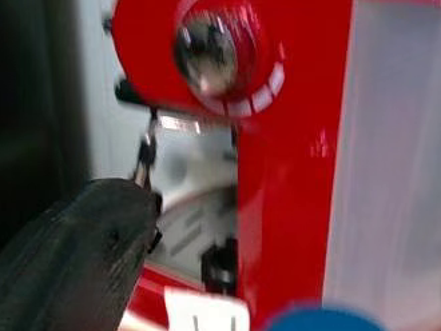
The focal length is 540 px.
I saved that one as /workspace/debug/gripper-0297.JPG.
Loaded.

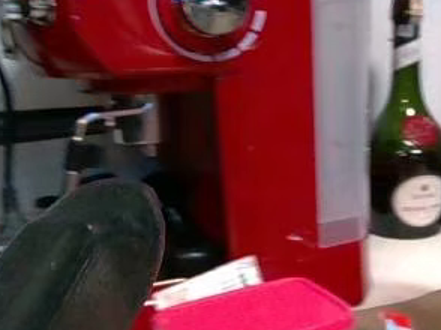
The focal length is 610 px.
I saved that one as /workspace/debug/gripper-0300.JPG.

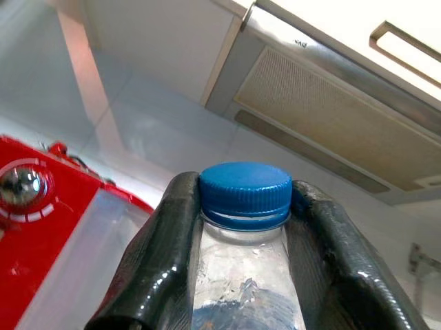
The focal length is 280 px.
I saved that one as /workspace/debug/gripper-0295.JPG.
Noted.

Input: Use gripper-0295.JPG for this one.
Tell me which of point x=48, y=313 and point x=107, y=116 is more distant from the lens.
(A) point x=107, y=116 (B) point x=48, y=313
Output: (A)
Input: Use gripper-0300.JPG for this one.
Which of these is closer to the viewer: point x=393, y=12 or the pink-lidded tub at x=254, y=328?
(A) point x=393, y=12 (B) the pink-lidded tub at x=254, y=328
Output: (B)
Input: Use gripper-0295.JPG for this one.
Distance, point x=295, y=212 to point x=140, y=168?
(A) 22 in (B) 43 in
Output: (A)
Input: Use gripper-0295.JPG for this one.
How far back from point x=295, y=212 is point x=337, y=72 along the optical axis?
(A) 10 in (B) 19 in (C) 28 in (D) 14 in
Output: (D)
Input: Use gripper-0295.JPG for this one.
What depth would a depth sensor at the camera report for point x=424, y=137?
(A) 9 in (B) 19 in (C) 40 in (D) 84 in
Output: (B)
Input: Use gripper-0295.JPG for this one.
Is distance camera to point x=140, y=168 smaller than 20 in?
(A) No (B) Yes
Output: (A)
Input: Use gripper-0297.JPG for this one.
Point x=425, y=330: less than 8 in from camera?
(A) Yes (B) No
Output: (B)
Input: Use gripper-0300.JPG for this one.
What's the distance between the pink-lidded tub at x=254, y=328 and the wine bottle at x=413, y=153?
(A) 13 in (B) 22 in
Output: (A)
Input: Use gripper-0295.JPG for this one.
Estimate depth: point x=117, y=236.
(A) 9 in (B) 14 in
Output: (B)
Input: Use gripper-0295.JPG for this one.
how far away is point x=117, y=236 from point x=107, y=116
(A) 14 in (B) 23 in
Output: (A)
